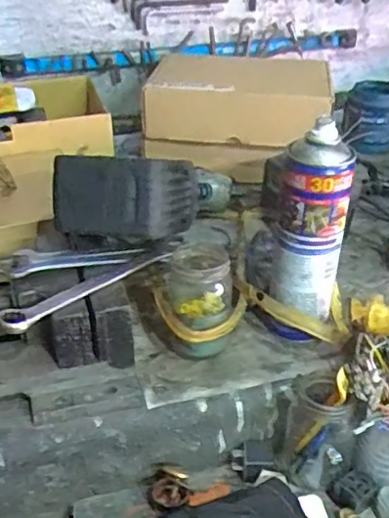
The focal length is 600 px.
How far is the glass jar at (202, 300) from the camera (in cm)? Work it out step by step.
Endpoints: (199, 242), (199, 359)
Physical size ≈ 11.4 cm
Size in the image = 359 - 242 = 117 px
Distance = focal length * physical size / size in the image = 600 * 11.4 / 117 = 58.5 cm
